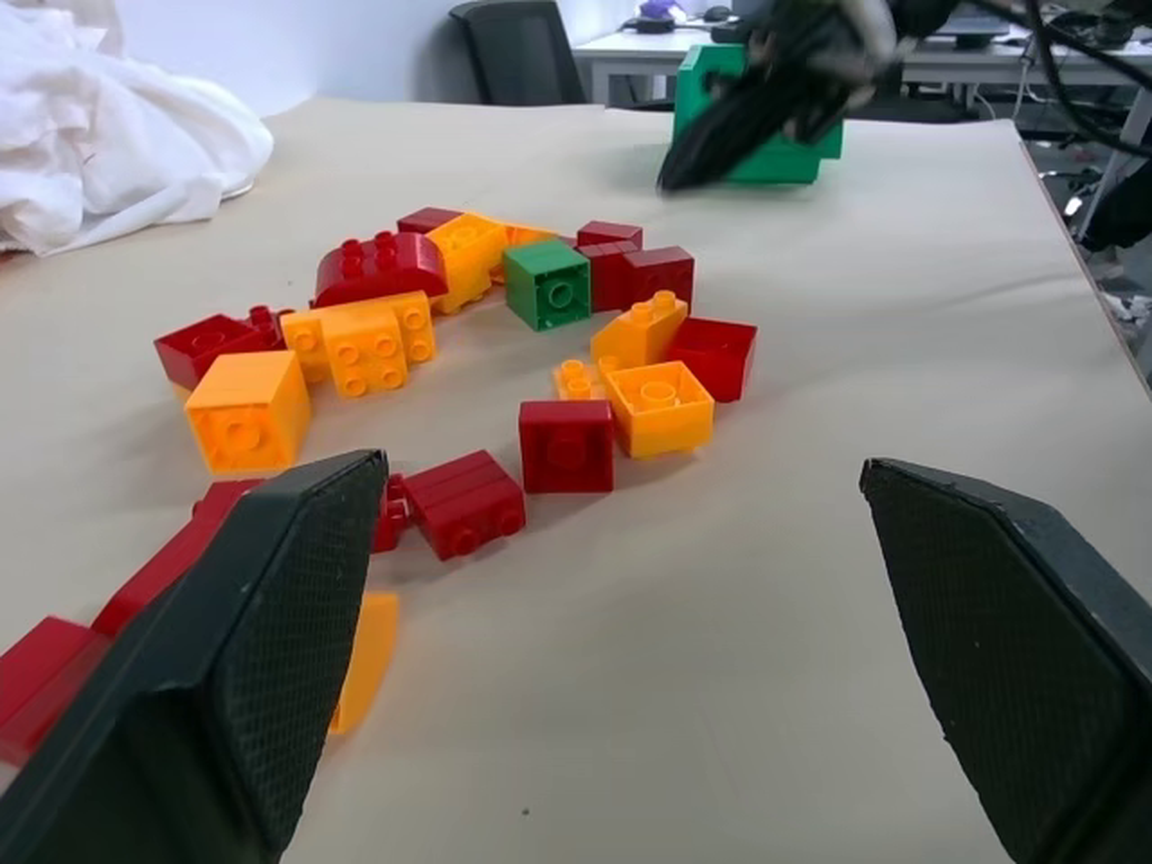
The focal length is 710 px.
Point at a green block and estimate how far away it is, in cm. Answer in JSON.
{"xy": [546, 274], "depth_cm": 33.3}
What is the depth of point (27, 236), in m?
0.464
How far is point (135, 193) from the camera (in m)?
0.516
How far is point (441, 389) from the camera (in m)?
0.305
